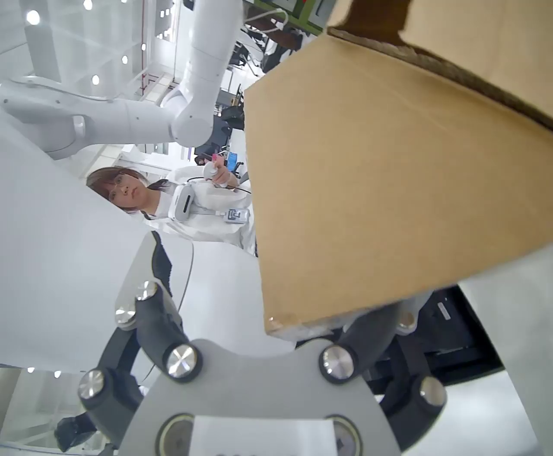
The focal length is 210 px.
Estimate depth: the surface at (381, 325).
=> Measured from the camera, the surface at (381, 325) is 6.5 centimetres away.
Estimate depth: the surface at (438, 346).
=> Measured from the camera, the surface at (438, 346) is 46.2 centimetres away.
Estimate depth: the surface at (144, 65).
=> Measured from the camera, the surface at (144, 65) is 516.2 centimetres away.
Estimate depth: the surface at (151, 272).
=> Measured from the camera, the surface at (151, 272) is 8.9 centimetres away.
